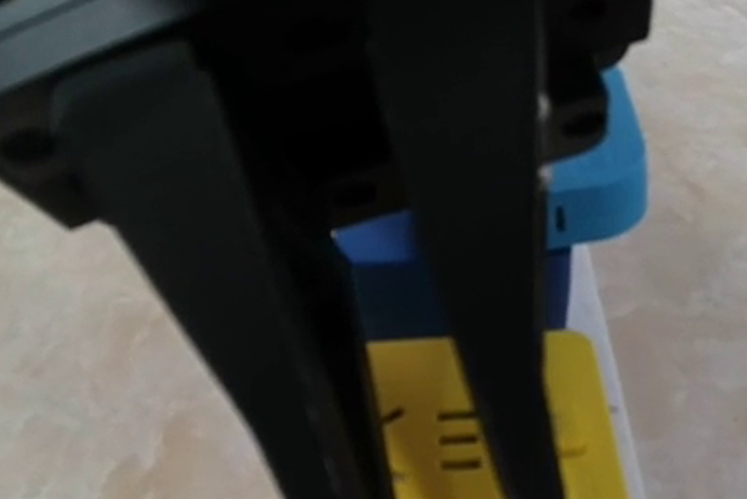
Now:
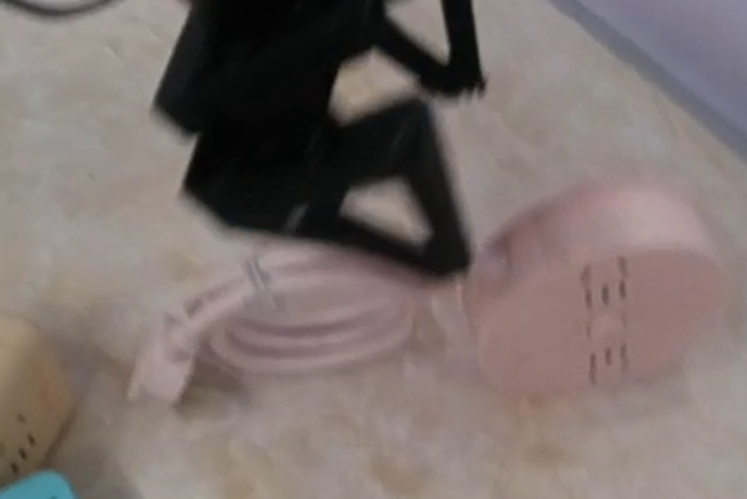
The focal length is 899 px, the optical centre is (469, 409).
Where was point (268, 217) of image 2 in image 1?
moved
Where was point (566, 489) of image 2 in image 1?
out of view
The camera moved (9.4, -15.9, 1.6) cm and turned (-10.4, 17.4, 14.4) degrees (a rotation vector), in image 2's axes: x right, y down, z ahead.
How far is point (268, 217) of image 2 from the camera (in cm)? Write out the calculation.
Same point in image 1: it moved, so can't triangulate
Estimated depth ≈ 22.4 cm
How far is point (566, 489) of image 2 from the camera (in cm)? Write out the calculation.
Same point in image 1: out of view, so can't triangulate
Estimated depth ≈ 35.3 cm
